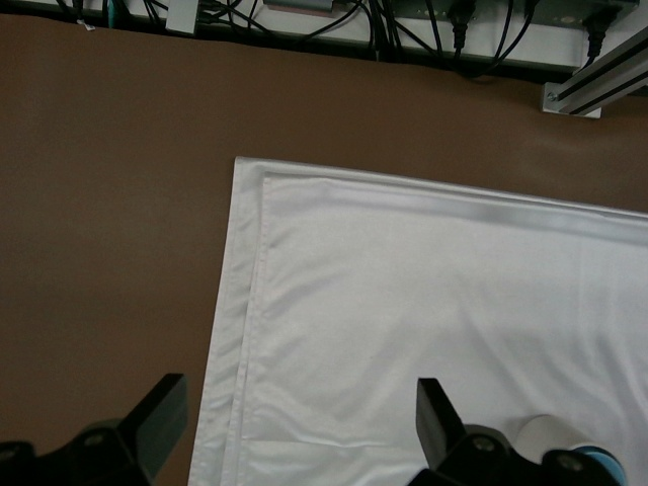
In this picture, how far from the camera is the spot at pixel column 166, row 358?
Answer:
20.5 in from the camera.
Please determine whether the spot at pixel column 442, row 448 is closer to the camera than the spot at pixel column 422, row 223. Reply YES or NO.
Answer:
YES
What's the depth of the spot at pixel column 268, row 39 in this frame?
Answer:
Estimated at 21.5 in.
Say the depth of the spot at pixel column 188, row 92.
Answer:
20.9 in from the camera.
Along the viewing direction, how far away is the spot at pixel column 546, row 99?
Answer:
Estimated at 21.1 in.
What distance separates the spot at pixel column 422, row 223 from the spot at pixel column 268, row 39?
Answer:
I get 13.1 in.
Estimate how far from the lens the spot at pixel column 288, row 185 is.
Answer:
Maybe 20.5 in.
